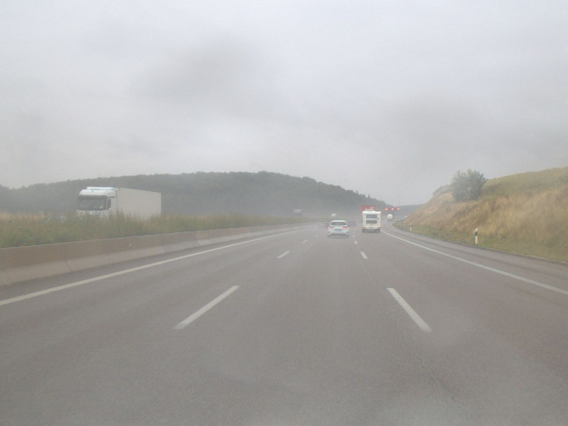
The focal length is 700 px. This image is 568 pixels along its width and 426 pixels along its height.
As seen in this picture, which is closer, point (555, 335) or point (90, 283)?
point (555, 335)

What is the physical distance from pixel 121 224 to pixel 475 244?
24.5 meters

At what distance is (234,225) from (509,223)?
20.4 meters

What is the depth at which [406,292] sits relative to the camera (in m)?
15.0

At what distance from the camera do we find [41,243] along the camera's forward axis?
1876cm

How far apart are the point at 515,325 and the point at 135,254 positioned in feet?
57.8

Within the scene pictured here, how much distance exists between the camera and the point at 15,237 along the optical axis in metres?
17.2

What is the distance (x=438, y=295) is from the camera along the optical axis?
14224mm

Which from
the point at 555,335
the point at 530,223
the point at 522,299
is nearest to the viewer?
the point at 555,335

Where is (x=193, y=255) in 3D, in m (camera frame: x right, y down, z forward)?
(-3.67, 1.65, 28.90)

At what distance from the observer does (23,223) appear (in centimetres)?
1893

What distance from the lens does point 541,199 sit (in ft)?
161

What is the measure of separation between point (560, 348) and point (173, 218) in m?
28.2

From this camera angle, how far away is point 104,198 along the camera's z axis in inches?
2343

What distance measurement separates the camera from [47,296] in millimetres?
14082

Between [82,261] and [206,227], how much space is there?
22.5m

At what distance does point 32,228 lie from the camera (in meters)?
18.3

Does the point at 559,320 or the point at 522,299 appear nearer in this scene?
the point at 559,320

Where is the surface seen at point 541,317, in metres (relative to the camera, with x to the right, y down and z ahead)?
(4.14, 1.60, 11.01)

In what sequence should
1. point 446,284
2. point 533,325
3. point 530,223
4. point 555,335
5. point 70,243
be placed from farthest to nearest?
point 530,223, point 70,243, point 446,284, point 533,325, point 555,335

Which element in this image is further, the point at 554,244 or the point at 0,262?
the point at 554,244

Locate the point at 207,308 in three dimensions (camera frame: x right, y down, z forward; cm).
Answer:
(-127, 153, 1186)

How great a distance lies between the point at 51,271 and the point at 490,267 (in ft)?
43.7
